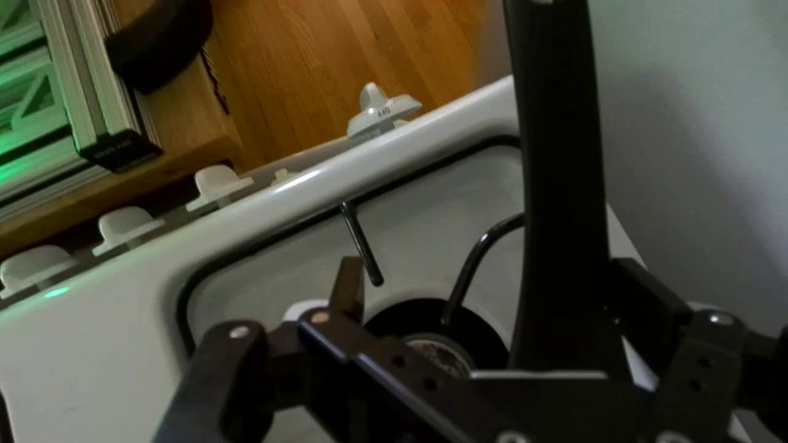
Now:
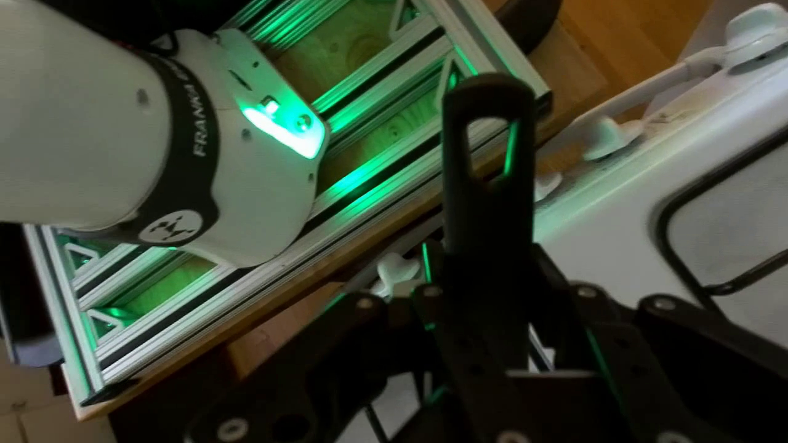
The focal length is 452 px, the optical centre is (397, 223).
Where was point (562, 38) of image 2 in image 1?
[196, 78]
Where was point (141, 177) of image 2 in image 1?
out of view
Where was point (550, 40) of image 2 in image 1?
[185, 77]
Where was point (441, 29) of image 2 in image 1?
[44, 40]
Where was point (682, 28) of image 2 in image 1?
hidden
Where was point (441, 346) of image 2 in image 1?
on the gripper
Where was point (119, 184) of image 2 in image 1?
out of view
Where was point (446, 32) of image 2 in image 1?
[47, 44]
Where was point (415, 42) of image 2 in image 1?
[15, 47]
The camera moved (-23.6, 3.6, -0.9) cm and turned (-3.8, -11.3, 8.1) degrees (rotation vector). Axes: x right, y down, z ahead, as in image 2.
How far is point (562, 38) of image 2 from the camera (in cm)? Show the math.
Match in image 1: (196, 78)
Lens distortion: small
Without the rotation = (196, 78) rotated by (3.8, 11.3, -8.1) degrees = (273, 78)
Shift in x = 273 - 562 = -289 px
Pixels from centre = 273 - 397 = -124 px
Depth = (focal length × move right - pixels from centre × move ahead) / shift = (452 × (-23.6) - (-124) × (-0.9)) / (-289) = (-10667.2 - 111.6) / (-289) = -10778.8 / (-289) = 37.3 cm
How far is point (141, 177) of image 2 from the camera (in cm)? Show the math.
Match in image 1: out of view, so can't triangulate
Estimated depth ≈ 24.5 cm
